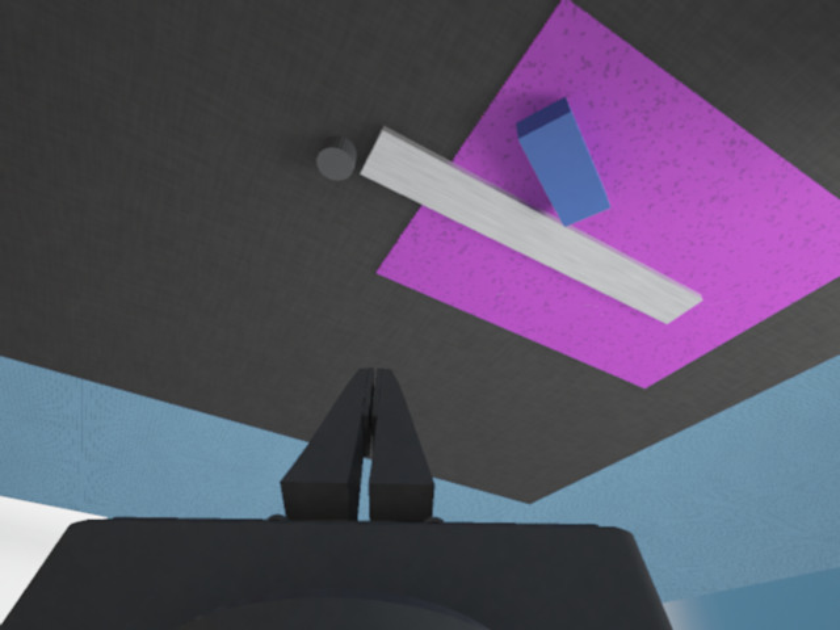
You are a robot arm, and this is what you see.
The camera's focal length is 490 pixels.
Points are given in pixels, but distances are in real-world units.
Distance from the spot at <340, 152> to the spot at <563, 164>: 12.9 centimetres
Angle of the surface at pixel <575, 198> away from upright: 90°
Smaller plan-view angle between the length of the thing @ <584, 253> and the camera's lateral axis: 28°
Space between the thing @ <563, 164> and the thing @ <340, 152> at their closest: 9.6 centimetres
